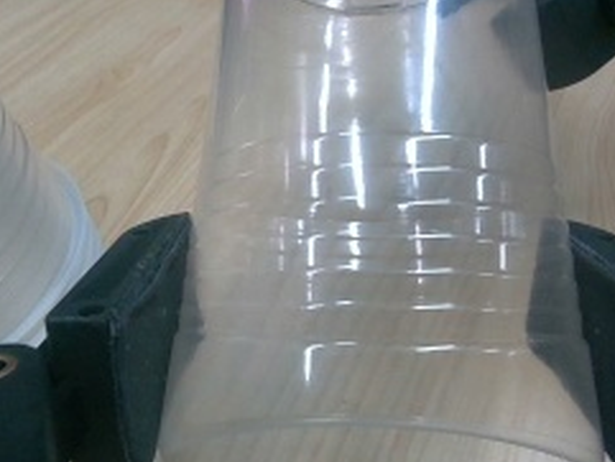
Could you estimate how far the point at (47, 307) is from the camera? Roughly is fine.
11 centimetres
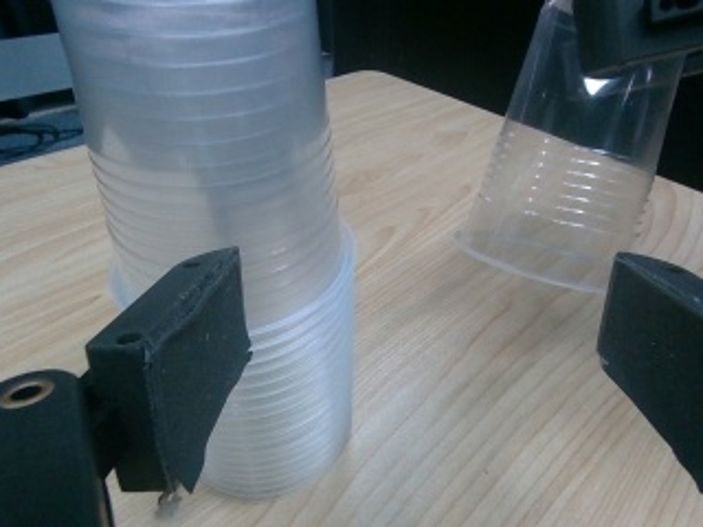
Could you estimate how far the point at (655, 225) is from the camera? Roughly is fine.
33 centimetres
